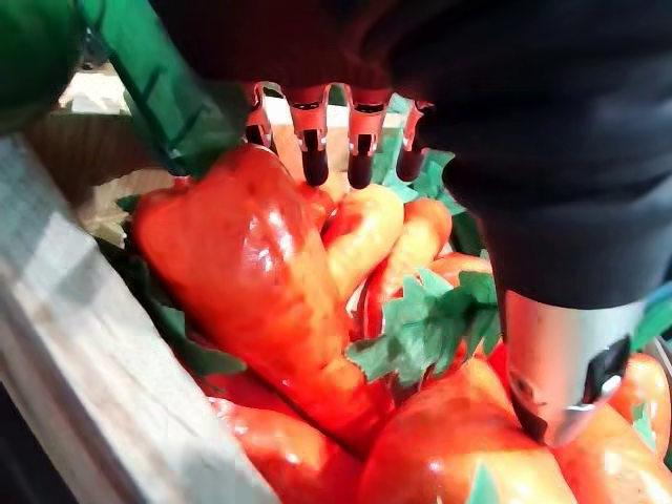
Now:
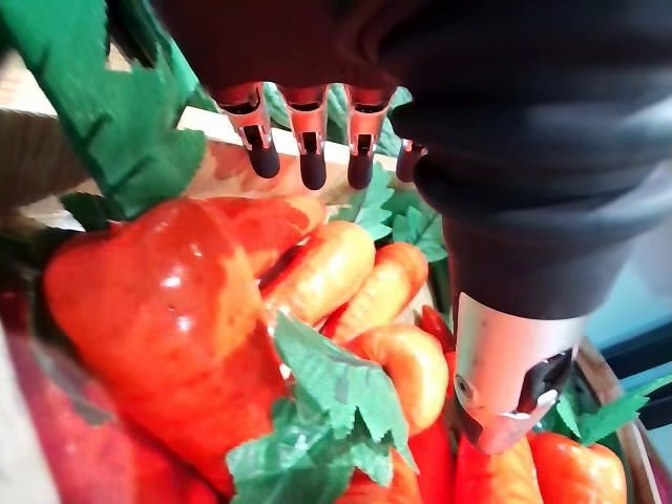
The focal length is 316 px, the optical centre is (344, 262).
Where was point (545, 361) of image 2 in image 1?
moved
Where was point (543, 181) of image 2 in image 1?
on the gripper
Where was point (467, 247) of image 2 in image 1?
on the gripper
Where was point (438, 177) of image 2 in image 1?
on the gripper
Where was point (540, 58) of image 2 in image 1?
on the gripper
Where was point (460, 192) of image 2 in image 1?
on the gripper
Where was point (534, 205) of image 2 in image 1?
on the gripper
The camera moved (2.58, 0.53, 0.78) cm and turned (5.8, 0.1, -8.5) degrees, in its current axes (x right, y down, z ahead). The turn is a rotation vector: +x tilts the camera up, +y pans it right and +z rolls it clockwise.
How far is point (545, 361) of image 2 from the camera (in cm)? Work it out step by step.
Same point in image 1: it moved, so can't triangulate
Estimated depth: about 8.3 cm
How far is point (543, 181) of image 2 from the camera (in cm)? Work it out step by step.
Same point in image 1: it moves with the camera, so can't triangulate
Estimated depth: about 5.5 cm
